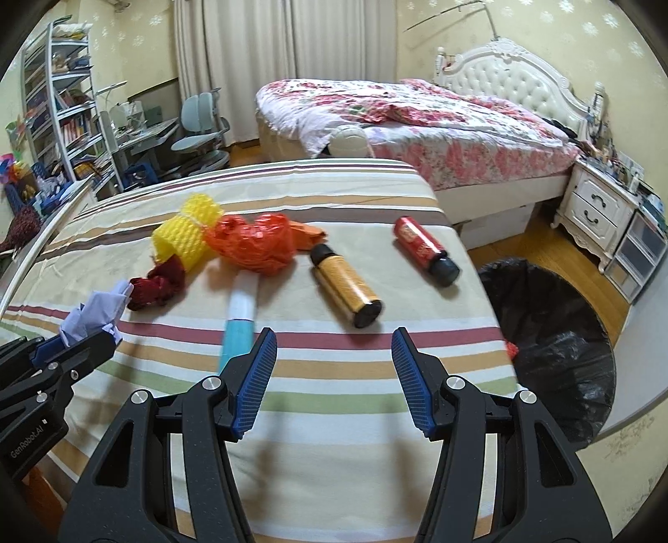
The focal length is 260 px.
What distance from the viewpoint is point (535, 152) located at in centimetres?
82.1

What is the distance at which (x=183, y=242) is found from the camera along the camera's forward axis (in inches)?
7.42

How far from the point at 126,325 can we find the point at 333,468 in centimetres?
19.7

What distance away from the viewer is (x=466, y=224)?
103.0 centimetres

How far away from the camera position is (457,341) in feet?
0.51

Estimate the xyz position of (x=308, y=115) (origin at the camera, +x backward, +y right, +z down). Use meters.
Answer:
(-0.638, -0.077, -0.439)

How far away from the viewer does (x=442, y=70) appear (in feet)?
6.67

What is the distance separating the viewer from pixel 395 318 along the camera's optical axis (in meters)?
0.17

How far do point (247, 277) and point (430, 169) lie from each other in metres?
0.70

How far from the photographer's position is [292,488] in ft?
0.31

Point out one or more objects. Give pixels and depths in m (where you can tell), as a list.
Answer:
- gold bottle (347, 288): 0.164 m
- red bottle (426, 251): 0.194 m
- black bag (555, 347)
- blue glove (96, 313)
- small red scrap (512, 349)

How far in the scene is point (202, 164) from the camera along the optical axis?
2100mm

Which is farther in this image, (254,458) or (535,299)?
(535,299)

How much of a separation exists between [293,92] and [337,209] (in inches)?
61.88

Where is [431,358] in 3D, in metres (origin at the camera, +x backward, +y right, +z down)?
(-0.090, 0.037, 0.034)

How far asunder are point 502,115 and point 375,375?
1.70 m

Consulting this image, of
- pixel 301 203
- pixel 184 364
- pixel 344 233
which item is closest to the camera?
pixel 184 364

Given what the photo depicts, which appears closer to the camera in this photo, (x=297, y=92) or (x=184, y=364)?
(x=184, y=364)
